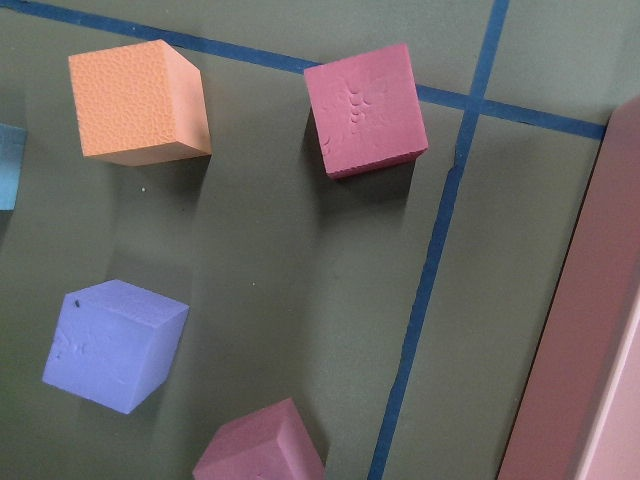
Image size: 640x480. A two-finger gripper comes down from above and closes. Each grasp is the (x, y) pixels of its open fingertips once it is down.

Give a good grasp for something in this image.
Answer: [[145, 406], [160, 292]]

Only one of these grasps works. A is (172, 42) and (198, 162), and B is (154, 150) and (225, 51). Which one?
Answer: A

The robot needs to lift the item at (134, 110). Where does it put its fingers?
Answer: [[123, 173], [175, 45]]

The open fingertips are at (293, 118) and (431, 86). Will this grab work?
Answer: Yes

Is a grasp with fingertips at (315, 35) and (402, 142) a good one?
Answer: No

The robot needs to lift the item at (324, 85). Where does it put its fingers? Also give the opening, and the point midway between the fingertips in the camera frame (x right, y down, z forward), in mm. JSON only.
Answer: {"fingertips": [[302, 135], [429, 103]], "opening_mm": 82, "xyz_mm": [28, -75, 293]}

